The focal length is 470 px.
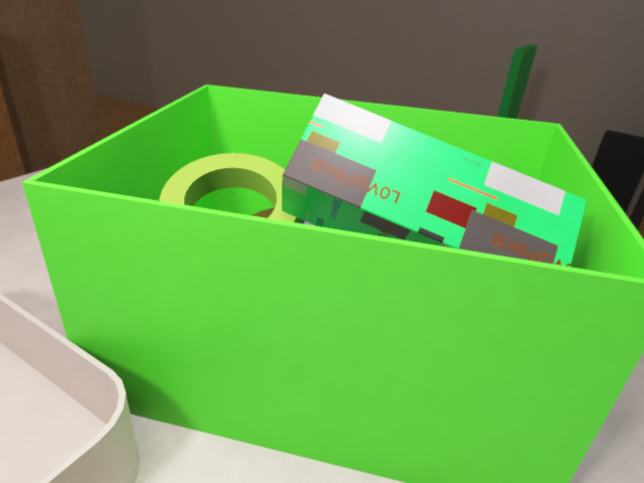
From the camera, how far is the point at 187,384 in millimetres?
383

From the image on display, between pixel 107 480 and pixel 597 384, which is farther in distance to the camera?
pixel 107 480

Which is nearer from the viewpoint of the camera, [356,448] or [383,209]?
[383,209]

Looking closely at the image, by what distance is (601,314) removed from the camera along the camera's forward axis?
273mm

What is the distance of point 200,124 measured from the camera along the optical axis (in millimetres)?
560

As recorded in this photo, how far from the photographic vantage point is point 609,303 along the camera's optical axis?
0.268m

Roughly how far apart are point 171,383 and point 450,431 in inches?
8.71

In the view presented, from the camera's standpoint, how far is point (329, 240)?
0.286 metres

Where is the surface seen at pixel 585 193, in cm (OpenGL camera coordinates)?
(21.5, 3.9, -39.5)

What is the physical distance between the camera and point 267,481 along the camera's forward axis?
37.8 centimetres

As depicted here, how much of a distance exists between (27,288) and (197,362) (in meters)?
0.325

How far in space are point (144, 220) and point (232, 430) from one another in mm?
201

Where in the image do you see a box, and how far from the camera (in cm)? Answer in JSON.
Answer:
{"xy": [423, 190], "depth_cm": 32.9}

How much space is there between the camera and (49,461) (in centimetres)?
37.5

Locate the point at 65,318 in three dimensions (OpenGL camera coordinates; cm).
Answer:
(-20.6, -6.2, -37.5)

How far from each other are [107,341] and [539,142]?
0.469 metres

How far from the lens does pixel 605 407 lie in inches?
12.00
